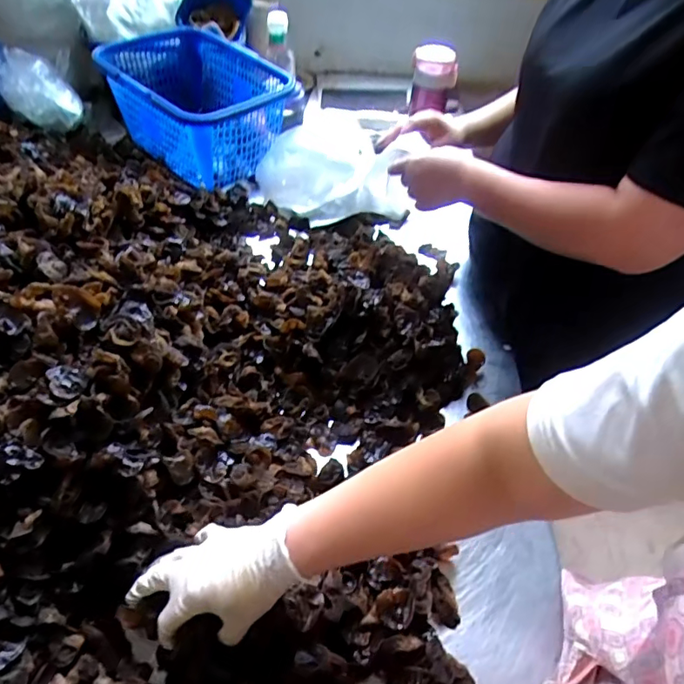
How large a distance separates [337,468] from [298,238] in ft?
1.397

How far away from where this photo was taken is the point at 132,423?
517 millimetres

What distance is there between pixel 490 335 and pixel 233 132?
535 mm

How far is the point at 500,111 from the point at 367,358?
466 mm

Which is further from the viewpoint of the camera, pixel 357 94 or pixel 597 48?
pixel 357 94

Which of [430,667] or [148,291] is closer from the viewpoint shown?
[430,667]

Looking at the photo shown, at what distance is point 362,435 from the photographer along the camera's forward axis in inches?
24.81

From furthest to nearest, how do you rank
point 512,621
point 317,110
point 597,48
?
point 317,110 > point 597,48 > point 512,621

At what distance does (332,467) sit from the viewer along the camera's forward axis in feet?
1.966

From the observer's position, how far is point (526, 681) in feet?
1.602

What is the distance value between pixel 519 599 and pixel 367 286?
399mm

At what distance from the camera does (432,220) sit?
3.045ft

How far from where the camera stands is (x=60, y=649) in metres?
0.446

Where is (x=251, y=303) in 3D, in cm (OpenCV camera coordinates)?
(-12.6, -5.4, 73.0)

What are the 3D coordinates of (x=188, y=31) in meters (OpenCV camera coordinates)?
(-0.295, -0.596, 1.001)

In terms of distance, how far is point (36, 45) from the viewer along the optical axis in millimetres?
1087

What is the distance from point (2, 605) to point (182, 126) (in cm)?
69.2

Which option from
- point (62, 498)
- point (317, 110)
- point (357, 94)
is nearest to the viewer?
point (62, 498)

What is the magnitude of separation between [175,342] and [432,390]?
1.033 feet

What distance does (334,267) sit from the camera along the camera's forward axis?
29.69 inches

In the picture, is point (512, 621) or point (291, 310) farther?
point (291, 310)

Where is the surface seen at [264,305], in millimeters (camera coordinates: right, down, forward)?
(-108, -50, 721)

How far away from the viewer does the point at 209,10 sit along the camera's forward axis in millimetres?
1076
